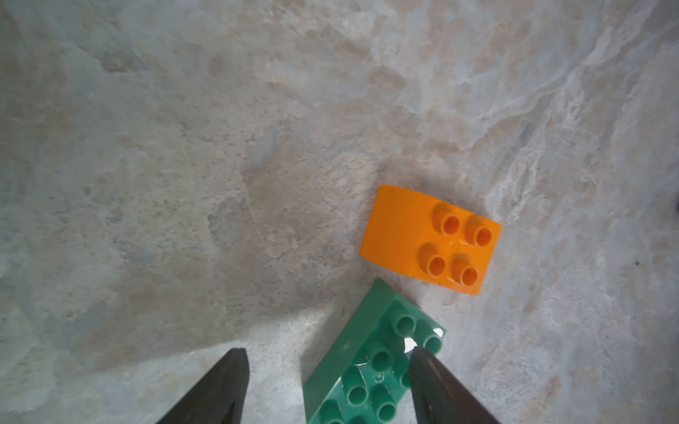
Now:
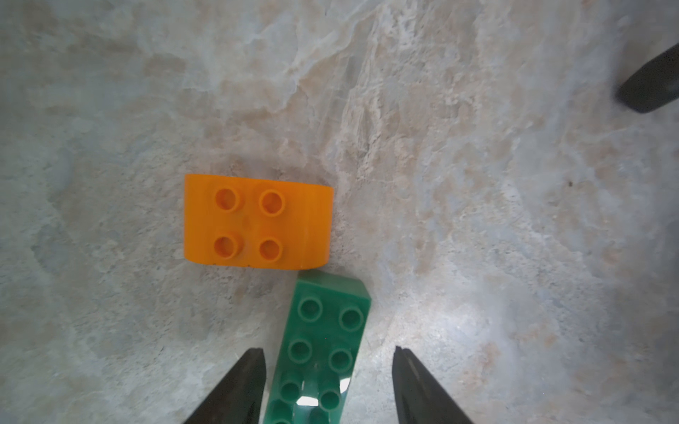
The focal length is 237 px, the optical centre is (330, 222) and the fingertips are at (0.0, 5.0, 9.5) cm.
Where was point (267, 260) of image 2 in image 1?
[465, 285]
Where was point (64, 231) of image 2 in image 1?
[247, 208]
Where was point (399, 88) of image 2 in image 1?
[554, 157]
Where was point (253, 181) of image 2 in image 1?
[465, 213]
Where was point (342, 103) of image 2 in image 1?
[512, 157]
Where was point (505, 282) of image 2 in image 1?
[579, 329]
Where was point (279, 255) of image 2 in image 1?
[474, 283]
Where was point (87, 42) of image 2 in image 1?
[327, 33]
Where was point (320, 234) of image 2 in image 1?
[486, 267]
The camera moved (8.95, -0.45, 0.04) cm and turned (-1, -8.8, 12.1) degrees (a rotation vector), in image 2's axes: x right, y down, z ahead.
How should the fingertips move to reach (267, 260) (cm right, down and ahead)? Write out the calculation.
In image 1: (465, 285)
Lens distortion: small
Without the rotation = (465, 285) rotated by (1, 8.8, -12.1) degrees = (529, 251)
Disparity in x = 529 - 267 = 262 px
Pixels from centre = 529 - 330 = 199 px
Depth = (focal length * move right - pixels from centre * move ahead) / disparity = (237 * 8.95 - 199 * 0.04) / 262 = (2121.15 - 7.96) / 262 = 2113.19 / 262 = 8.1 cm
Right of the camera = (x - centre x) * depth / focal length = (267 - 330) * 8.1 / 237 = -2.2 cm
Down from the camera = (y - centre y) * depth / focal length = (260 - 222) * 8.1 / 237 = 1.3 cm
Offset = (right, down, depth) - fingertips = (-2.2, 1.3, 8.1) - (0.0, 5.0, 9.5) = (-2.2, -3.7, -1.4) cm
Would closing now pinch that exact spot? no
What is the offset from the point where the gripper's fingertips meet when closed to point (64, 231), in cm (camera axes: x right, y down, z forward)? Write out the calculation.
In image 1: (247, 208)
Lens distortion: small
Without the rotation = (247, 208) rotated by (1, 8.8, -12.1) degrees = (284, 218)
Disparity in x = 284 - 64 = 220 px
Pixels from centre = 284 - 330 = -46 px
Depth = (focal length * move right - pixels from centre * move ahead) / disparity = (237 * 8.95 - (-46) * 0.04) / 220 = (2121.15 - (-1.84)) / 220 = 2122.99 / 220 = 9.6 cm
Right of the camera = (x - centre x) * depth / focal length = (64 - 330) * 9.6 / 237 = -10.8 cm
Down from the camera = (y - centre y) * depth / focal length = (231 - 222) * 9.6 / 237 = 0.4 cm
Offset = (right, down, depth) - fingertips = (-10.8, 0.4, 9.6) - (0.0, 5.0, 9.5) = (-10.8, -4.6, 0.1) cm
Would closing now pinch that exact spot? no
